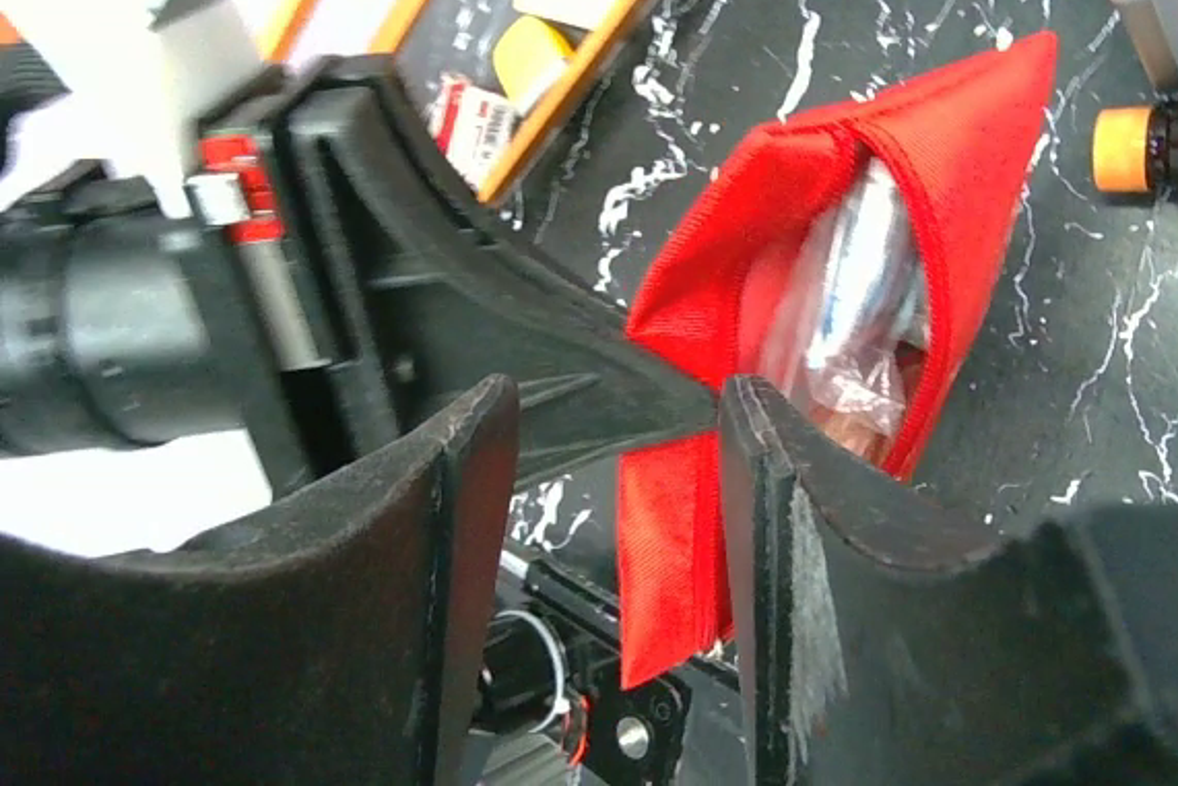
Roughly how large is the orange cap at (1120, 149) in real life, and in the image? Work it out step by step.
Actual span ≈ 2.9 cm
Opposite edges: (1119, 193), (1122, 108)
Span in the image = √((1122 − 1119)² + (193 − 108)²) = 85 px
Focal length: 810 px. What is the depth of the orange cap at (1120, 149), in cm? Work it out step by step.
Depth = focal length × actual span / span in the image = 810 × 2.9 / 85 = 27.6 cm
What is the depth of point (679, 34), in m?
0.435
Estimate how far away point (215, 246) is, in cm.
14.5
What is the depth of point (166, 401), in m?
0.169
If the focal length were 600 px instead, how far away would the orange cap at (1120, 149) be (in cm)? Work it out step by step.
Depth = focal length × actual span / span in the image = 600 × 2.9 / 85 = 20.5 cm
